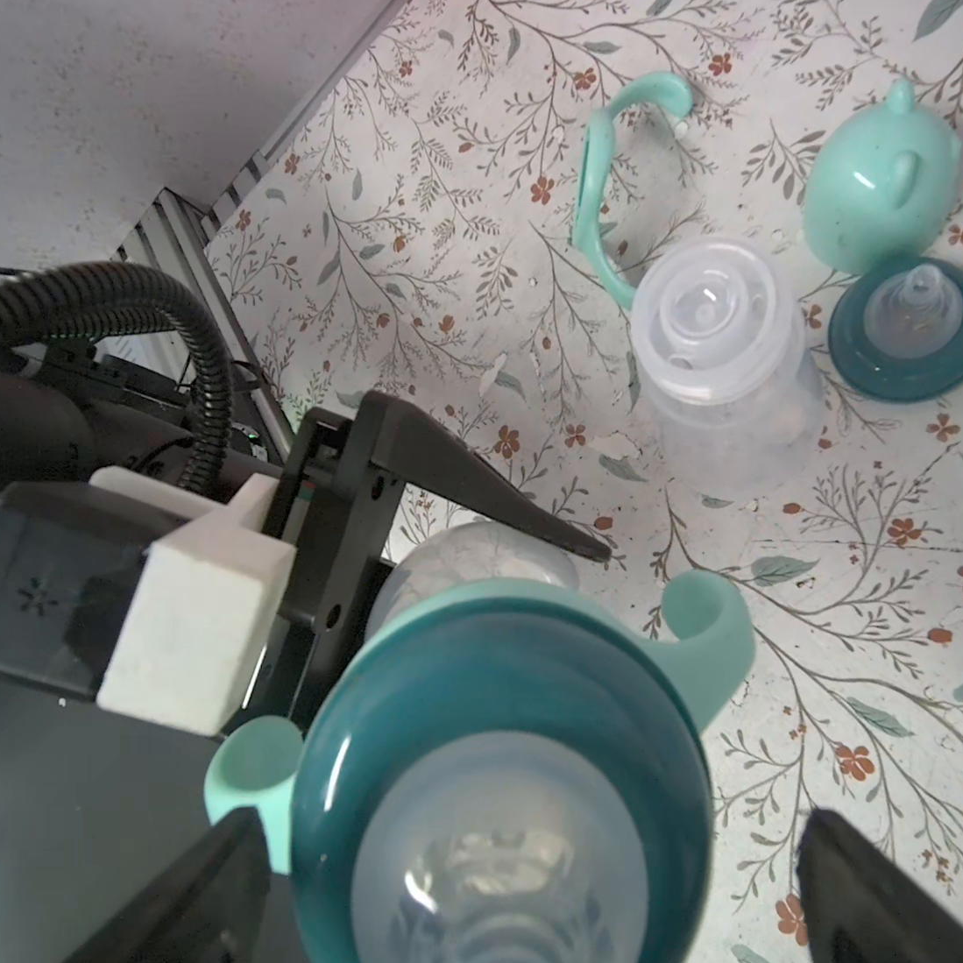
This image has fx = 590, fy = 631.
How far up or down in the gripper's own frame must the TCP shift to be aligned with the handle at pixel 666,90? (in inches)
up by 5.6 in
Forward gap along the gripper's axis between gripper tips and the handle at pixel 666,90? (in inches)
approximately 14.1 in
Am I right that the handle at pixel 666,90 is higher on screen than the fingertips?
yes
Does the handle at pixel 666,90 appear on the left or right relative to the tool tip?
right
